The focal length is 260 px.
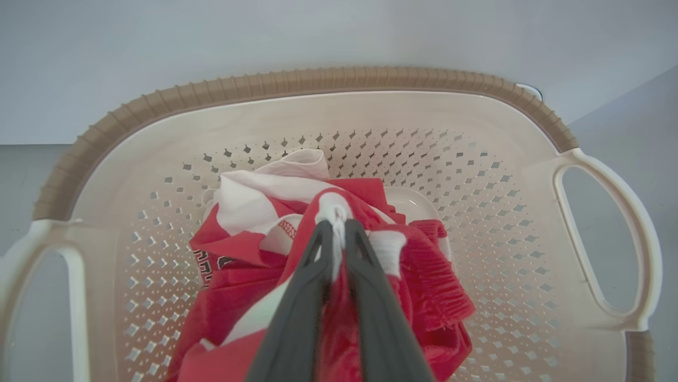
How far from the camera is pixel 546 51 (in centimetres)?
13.6

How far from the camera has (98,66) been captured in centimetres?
12.4

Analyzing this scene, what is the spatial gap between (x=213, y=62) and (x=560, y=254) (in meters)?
0.22

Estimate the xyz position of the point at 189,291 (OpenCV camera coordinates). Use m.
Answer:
(-0.107, 0.078, 0.184)

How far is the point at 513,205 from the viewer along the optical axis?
6.73 inches

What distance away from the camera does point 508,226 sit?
0.18m

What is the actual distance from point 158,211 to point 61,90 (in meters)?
0.09

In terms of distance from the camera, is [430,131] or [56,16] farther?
[430,131]

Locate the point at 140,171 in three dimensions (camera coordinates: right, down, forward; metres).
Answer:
(-0.104, -0.006, 0.134)

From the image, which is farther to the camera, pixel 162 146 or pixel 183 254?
pixel 183 254

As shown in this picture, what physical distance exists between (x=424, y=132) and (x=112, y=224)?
0.636ft

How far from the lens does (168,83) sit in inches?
5.52

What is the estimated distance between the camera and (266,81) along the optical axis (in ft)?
0.43

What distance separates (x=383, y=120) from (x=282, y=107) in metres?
0.07

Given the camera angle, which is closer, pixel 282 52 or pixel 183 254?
pixel 282 52

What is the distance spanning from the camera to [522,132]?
15.1cm

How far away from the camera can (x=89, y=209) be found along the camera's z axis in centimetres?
12.1
